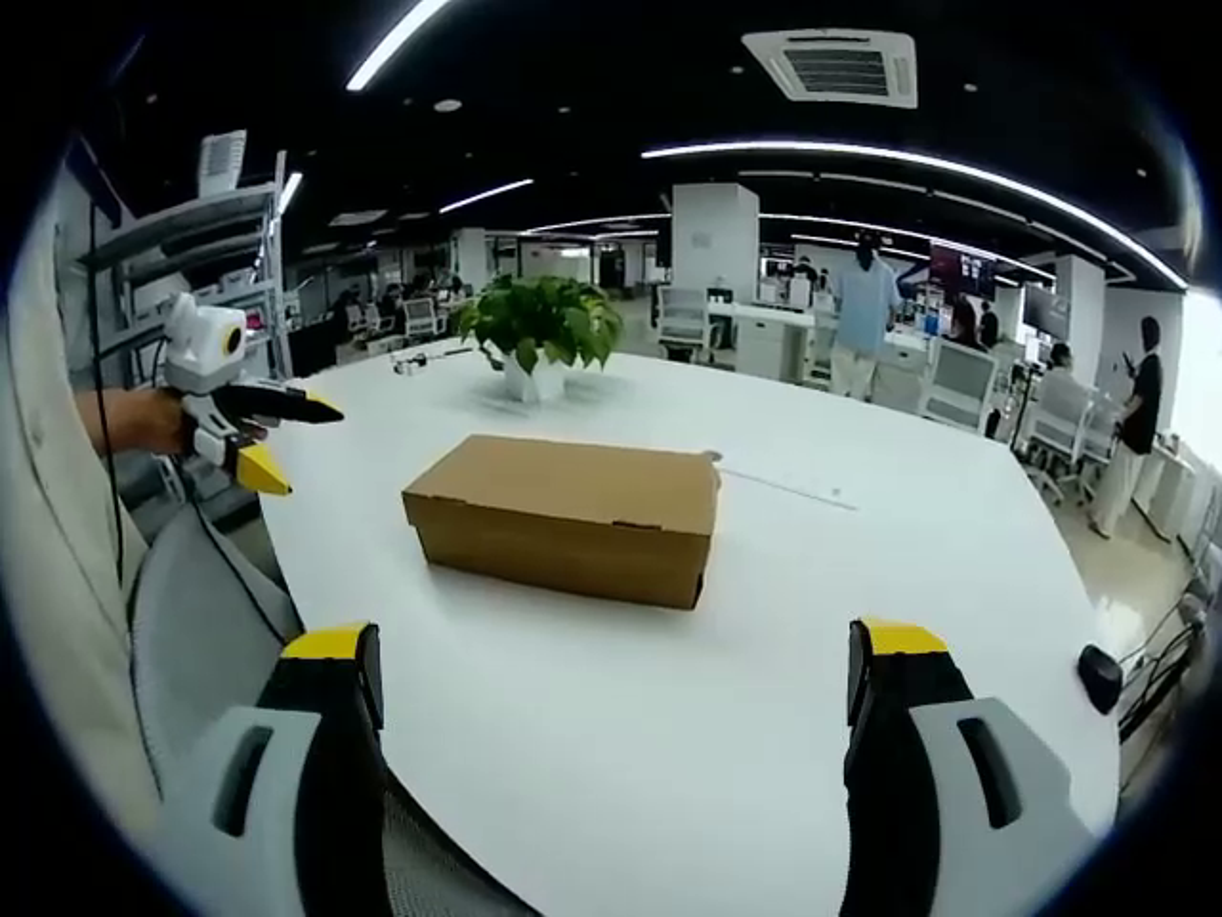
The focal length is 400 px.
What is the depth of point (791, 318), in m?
2.969
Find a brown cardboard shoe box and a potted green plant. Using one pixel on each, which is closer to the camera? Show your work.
Brown cardboard shoe box: pixel (569, 516), depth ≈ 33.2 cm
Potted green plant: pixel (548, 323), depth ≈ 80.0 cm
Comparison: 33.2 < 80.0
Closer to the camera: brown cardboard shoe box
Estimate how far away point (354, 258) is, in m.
5.051
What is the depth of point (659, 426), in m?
0.762
